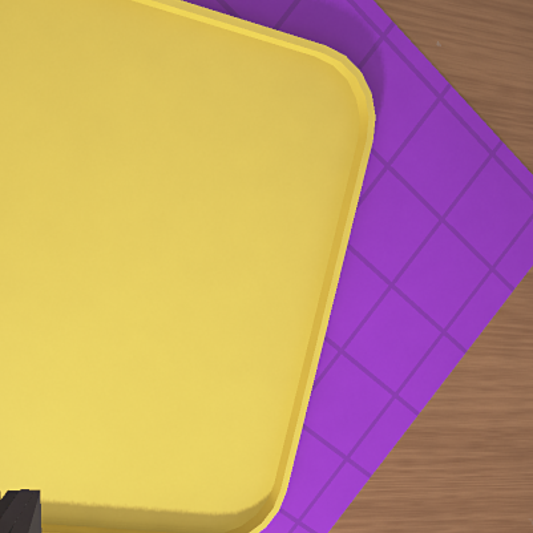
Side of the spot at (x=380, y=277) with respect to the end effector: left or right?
Right
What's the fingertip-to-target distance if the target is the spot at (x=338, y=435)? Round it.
29 cm
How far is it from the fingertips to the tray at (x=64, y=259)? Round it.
21 cm
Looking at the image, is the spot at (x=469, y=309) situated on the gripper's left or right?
Right
